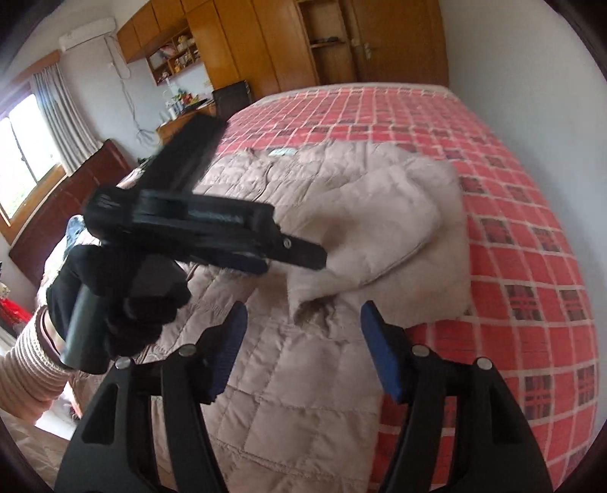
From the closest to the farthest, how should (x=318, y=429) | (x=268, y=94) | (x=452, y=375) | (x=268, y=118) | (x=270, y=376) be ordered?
(x=452, y=375), (x=318, y=429), (x=270, y=376), (x=268, y=118), (x=268, y=94)

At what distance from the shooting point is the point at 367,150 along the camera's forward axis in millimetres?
380

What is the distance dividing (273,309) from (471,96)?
2012mm

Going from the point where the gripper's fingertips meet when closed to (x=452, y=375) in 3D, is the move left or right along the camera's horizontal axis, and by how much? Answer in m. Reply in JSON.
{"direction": "right", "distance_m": 0.051}

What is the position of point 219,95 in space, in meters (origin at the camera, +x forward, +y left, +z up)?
(1.824, 0.840, 1.518)

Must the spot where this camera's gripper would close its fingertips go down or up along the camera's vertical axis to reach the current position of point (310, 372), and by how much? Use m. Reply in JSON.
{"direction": "down", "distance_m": 0.059}

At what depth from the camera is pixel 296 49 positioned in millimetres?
1458

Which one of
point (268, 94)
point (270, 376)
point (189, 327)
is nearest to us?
point (270, 376)

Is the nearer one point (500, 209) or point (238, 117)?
point (500, 209)

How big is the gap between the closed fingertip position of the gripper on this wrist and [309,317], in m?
0.066

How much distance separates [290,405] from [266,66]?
2.364 metres

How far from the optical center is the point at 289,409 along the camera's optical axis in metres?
0.144

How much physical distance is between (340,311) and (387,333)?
4.04 inches

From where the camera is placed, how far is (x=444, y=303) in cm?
16.7

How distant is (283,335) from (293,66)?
2.205m

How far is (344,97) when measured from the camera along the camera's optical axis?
2.377 ft

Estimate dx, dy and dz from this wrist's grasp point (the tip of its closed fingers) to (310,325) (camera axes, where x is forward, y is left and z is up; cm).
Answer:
(5.8, -0.3, -2.8)

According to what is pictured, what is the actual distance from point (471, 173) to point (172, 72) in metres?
3.482

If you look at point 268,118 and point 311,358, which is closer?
point 311,358

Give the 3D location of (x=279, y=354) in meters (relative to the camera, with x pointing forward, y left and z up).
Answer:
(0.177, 0.021, -0.087)

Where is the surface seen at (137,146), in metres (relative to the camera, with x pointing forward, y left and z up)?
(2.178, 2.122, 1.303)

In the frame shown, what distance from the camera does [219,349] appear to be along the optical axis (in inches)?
3.04

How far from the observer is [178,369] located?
0.200 ft

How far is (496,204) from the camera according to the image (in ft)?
0.809

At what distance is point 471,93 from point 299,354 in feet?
6.666

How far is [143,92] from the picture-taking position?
197.8 cm

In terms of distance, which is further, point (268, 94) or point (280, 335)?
point (268, 94)
